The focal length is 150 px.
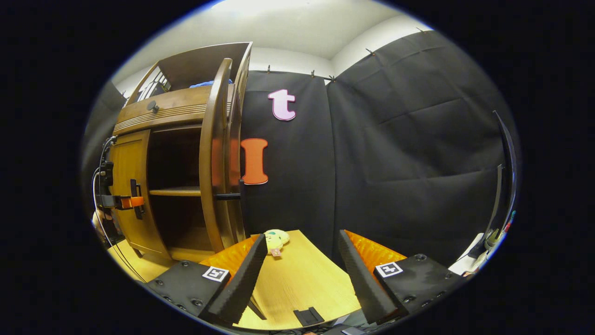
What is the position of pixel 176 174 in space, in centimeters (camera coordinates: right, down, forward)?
(-71.8, 2.4, 66.4)

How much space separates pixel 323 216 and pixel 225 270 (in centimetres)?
109.9

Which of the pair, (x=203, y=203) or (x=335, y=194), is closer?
(x=203, y=203)

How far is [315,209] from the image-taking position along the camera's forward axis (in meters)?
1.085

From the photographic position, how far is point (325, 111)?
112.9 centimetres

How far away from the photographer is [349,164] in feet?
3.245

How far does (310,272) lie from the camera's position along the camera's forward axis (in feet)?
1.585

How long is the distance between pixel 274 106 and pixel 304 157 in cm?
49.4

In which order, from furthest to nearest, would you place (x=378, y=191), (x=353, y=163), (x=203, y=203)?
(x=353, y=163) > (x=378, y=191) > (x=203, y=203)

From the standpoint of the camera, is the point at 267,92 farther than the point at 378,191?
Yes

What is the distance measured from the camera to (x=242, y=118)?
0.963 m

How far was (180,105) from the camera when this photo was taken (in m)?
0.317

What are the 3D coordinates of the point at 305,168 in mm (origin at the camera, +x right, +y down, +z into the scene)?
(49, -20, 1078)

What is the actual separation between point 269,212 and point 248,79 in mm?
1226

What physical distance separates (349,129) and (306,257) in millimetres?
957

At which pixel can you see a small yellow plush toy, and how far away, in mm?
(276, 238), 738 mm

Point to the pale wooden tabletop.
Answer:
(302, 284)

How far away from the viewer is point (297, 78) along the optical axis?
1.108 meters

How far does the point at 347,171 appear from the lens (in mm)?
1002
